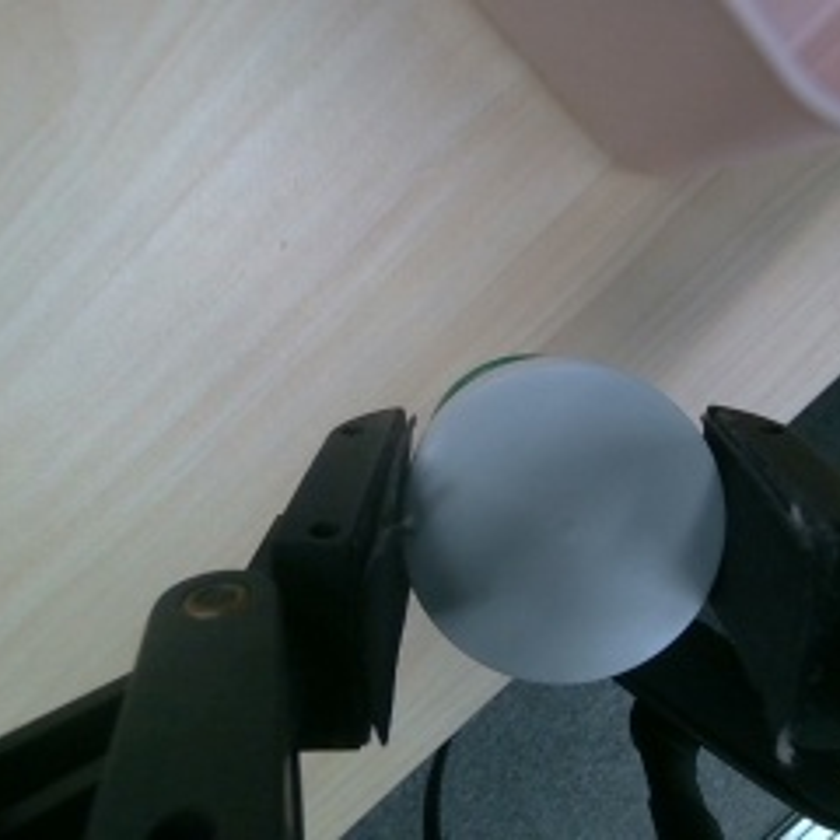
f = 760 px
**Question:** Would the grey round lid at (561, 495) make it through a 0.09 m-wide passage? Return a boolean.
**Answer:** True

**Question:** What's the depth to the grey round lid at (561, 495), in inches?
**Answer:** It's 3.6 in away.

